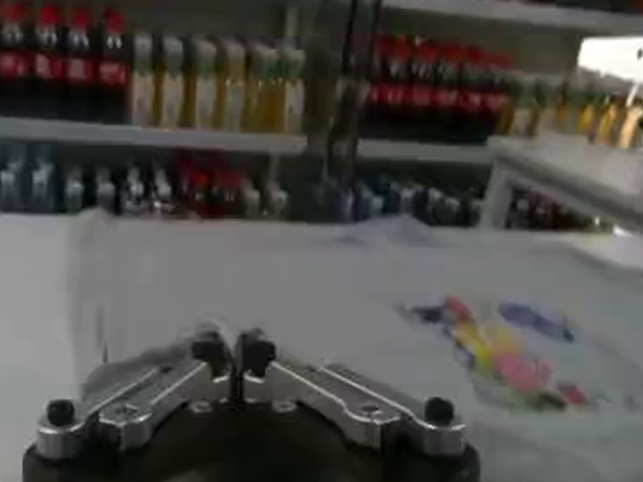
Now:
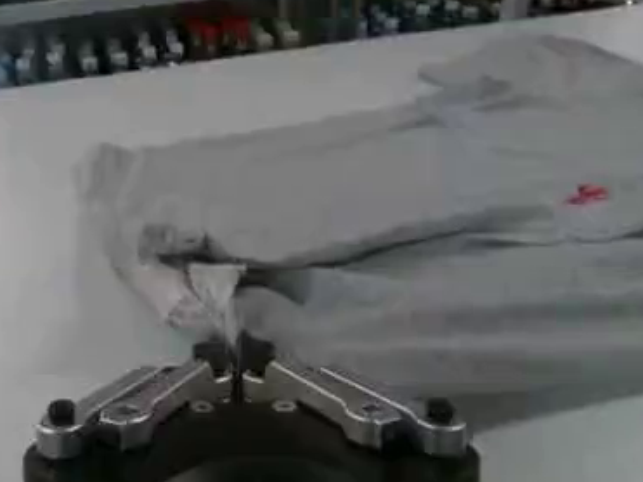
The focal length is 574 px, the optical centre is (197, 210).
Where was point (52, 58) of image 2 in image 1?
[39, 176]
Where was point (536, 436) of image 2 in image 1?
out of view
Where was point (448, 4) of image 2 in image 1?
[431, 192]
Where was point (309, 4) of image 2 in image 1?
[300, 170]
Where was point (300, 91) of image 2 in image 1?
[296, 272]
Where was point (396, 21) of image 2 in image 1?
[381, 200]
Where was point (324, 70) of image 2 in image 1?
[322, 251]
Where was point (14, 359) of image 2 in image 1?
out of view
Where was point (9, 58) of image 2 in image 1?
out of view
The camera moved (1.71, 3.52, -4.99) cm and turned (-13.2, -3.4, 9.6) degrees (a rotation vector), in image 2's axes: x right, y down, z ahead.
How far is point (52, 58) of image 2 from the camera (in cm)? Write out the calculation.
Same point in image 1: (39, 176)
Lens distortion: small
Without the rotation = (39, 176) rotated by (13.2, 3.4, -9.6) degrees = (55, 66)
Shift in y = 66 - 58 = 8 px, too small to triangulate
Depth by eye ≈ 135.6 cm
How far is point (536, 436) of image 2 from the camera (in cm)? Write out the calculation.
Same point in image 1: out of view, so can't triangulate
Depth by eye ≈ 23.1 cm
